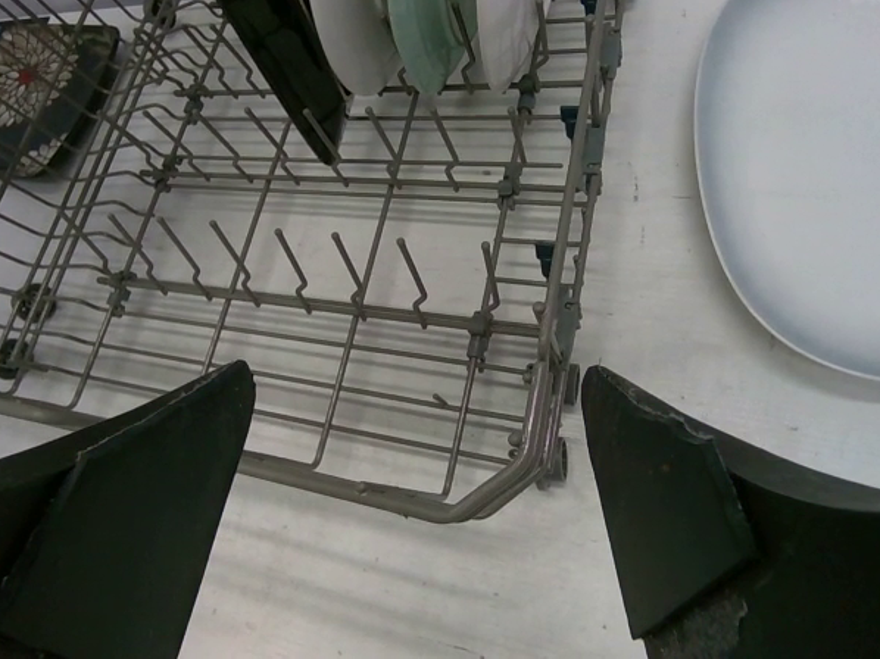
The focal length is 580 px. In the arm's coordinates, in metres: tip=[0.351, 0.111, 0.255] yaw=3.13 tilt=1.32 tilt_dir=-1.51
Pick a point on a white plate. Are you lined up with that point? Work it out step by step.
White plate: pixel (804, 74)
Where the gripper would land if lowered straight down: (536, 488)
Error right in the picture: about 0.206 m
Error up in the picture: about 0.274 m
Picture right, in the arm's axes = (cos(yaw), sin(yaw)) = (cos(3.13), sin(3.13)) = (-1.000, 0.012)
Picture up, in the arm's axes = (-sin(yaw), cos(yaw)) = (-0.012, -1.000)
Move = error right * picture right + error up * picture up = 0.206 * (-1.000, 0.012) + 0.274 * (-0.012, -1.000) = (-0.209, -0.272) m
New position = tip + move = (0.351, 0.111) + (-0.209, -0.272) = (0.142, -0.161) m
Length of the move = sqrt((-0.209)^2 + (-0.272)^2) = 0.343 m
Lined up (within 0.02 m)? 0.343 >= 0.02, so no
